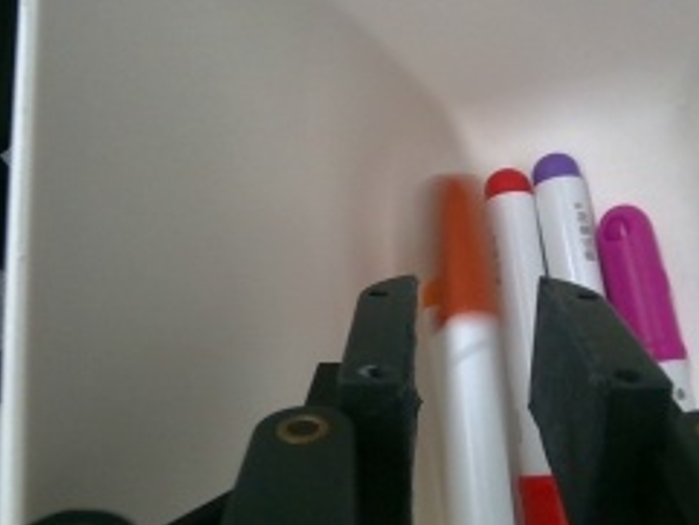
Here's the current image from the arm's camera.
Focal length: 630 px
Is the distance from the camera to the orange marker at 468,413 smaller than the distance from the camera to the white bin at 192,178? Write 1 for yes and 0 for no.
0
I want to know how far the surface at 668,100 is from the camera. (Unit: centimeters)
18 centimeters
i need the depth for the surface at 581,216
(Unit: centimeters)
18 centimeters
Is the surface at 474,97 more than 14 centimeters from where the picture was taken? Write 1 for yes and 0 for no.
1
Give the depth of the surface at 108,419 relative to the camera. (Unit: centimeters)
7 centimeters
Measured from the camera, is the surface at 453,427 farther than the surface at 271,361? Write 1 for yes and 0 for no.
1
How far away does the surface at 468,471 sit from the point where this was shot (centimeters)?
16 centimeters
